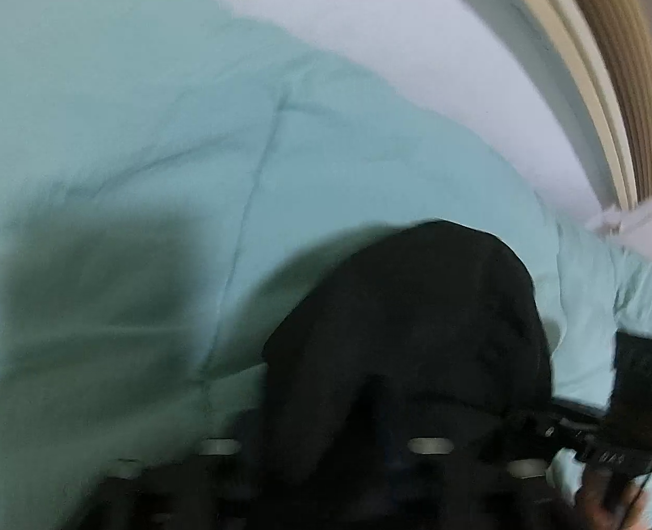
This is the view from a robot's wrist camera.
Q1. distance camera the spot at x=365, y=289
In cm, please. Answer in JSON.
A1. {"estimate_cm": 14.2}

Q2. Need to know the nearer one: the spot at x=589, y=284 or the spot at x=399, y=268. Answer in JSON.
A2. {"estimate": "spot at x=399, y=268"}

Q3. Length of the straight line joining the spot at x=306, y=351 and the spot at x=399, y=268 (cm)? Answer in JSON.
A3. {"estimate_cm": 6.2}

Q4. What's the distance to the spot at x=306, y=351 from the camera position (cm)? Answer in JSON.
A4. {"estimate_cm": 11.6}

